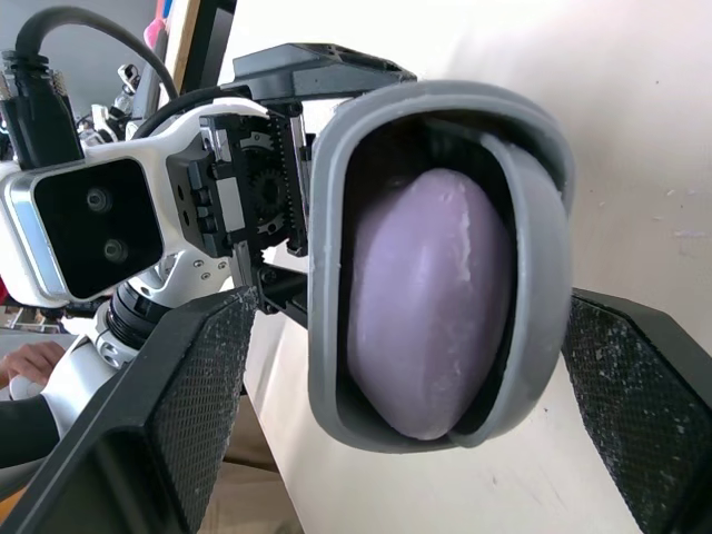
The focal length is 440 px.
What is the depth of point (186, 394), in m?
0.064
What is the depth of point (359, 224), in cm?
7.4
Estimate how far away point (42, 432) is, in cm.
29.9
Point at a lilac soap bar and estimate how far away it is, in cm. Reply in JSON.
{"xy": [431, 288], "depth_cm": 6.3}
